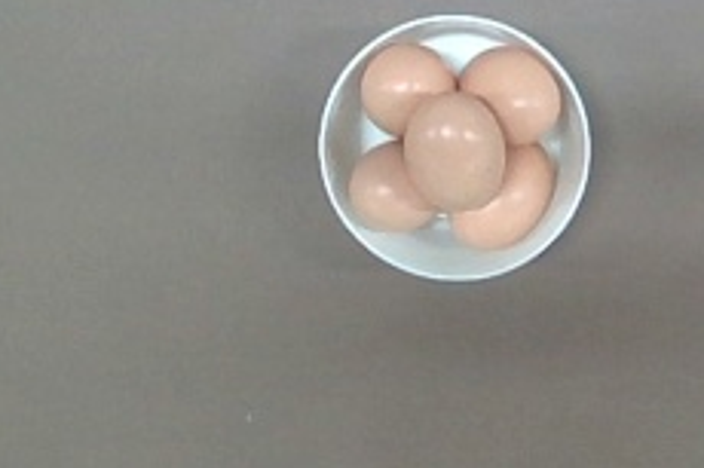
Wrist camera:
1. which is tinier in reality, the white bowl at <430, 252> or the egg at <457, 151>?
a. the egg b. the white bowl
a
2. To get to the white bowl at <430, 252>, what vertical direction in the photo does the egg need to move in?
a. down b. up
a
